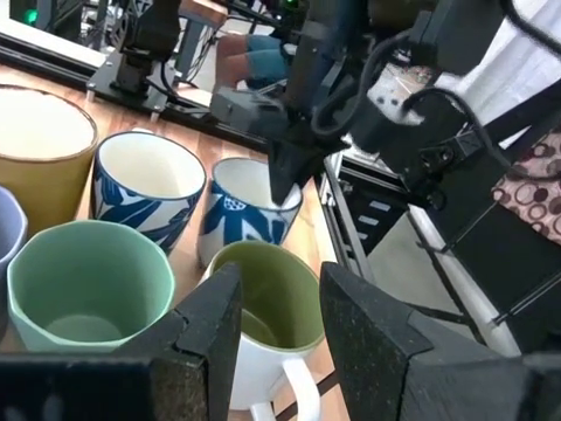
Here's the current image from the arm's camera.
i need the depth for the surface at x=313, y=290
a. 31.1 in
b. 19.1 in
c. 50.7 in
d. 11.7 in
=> d. 11.7 in
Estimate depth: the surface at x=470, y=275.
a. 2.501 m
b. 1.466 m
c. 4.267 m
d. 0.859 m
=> a. 2.501 m
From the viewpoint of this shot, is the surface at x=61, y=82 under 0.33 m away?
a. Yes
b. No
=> b. No
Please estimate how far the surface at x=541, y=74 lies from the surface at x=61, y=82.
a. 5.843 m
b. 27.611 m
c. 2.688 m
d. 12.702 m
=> c. 2.688 m
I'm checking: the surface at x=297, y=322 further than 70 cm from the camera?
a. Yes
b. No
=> b. No
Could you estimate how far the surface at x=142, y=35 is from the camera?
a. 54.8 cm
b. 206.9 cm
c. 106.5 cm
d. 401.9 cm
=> a. 54.8 cm
